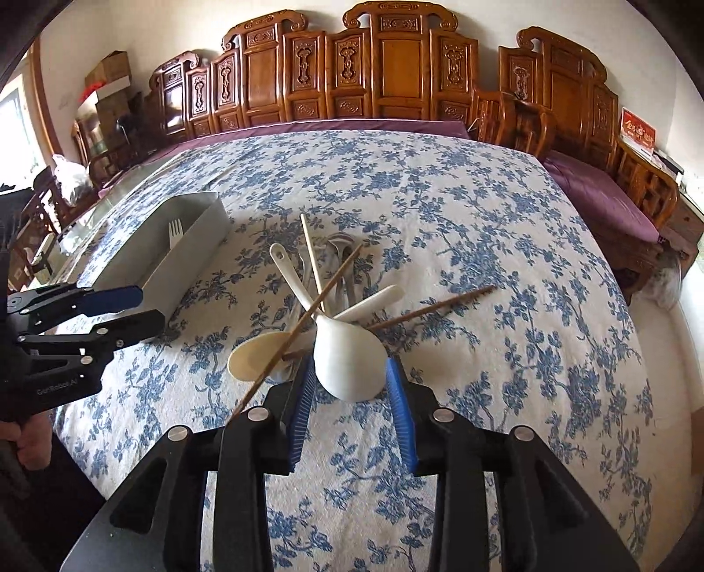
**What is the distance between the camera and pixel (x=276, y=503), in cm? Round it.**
14 centimeters

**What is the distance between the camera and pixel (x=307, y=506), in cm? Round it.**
14 centimeters

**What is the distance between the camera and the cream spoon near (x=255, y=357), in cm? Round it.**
19 centimeters

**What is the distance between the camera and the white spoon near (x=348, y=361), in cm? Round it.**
18 centimeters

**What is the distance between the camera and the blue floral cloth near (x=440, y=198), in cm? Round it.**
35 centimeters

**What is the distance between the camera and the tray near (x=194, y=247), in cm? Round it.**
27 centimeters

